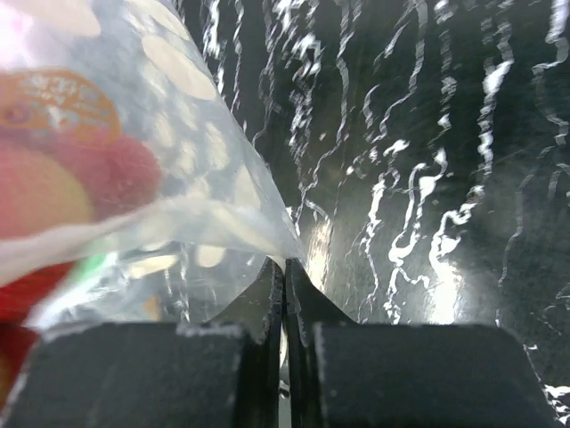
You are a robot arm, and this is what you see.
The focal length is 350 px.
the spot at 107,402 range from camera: 0.030 metres
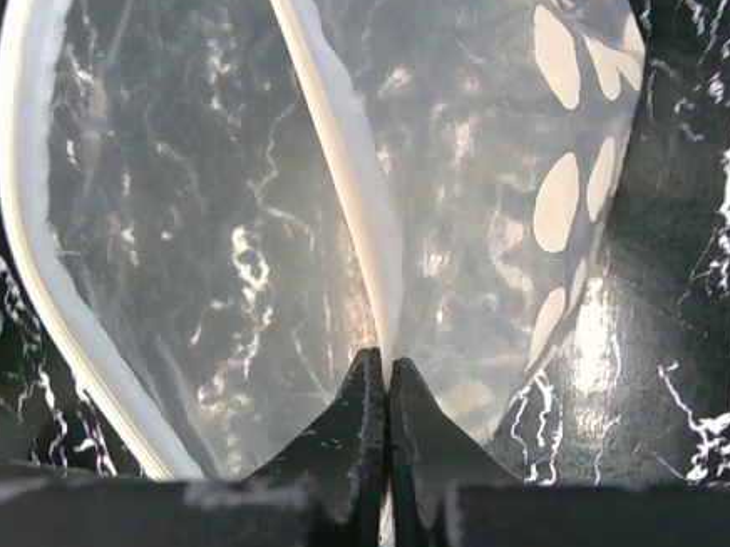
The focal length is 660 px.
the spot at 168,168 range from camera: 0.420 metres
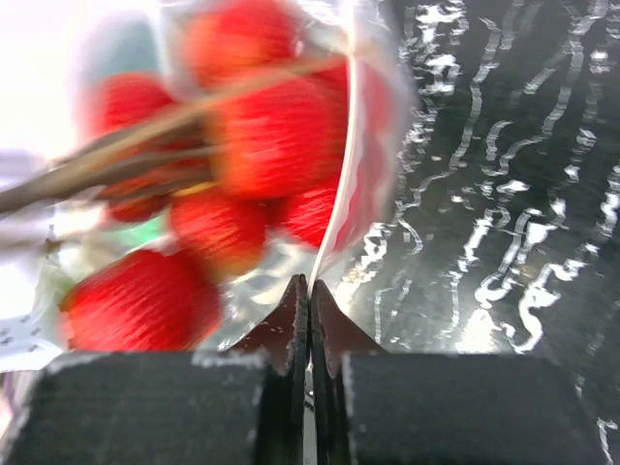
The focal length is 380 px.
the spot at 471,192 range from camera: 0.385 metres
